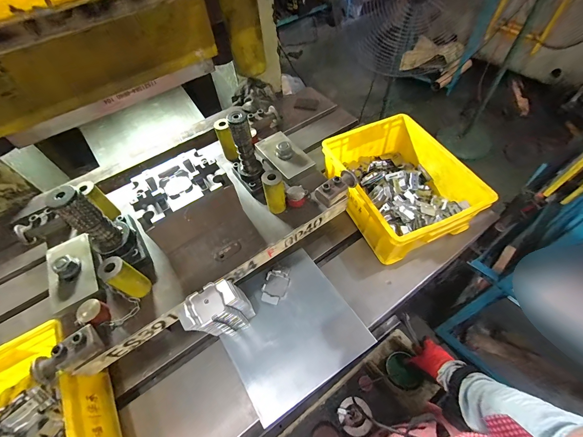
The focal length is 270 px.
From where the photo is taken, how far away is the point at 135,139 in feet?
3.69

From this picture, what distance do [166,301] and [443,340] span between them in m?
1.37

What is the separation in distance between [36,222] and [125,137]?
651mm

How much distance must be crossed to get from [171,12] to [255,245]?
39.5cm

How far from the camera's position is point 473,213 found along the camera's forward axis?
0.60 metres

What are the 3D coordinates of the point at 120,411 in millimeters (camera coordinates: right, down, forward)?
(-329, 372, 522)

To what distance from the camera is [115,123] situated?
1121 mm

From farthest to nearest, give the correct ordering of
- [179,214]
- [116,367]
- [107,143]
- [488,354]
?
[488,354] → [107,143] → [116,367] → [179,214]

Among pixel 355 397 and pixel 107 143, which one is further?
pixel 107 143

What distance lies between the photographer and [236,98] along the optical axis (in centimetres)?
92.6

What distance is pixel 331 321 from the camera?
58.9 cm

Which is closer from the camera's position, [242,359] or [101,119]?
[242,359]

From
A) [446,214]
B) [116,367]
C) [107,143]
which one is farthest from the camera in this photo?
[107,143]

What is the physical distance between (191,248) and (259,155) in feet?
0.95

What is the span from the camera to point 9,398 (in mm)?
513

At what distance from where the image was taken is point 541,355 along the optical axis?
1.16 metres

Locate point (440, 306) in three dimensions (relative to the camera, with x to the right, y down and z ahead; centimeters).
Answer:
(82.7, 49.0, 150.6)

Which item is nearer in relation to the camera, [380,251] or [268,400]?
[268,400]

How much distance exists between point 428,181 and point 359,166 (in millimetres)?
192

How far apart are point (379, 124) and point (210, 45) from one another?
0.56 m

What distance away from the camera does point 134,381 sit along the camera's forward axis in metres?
0.55

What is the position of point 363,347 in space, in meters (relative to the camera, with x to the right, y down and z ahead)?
(0.147, 0.264, 0.555)

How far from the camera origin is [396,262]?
65.6cm
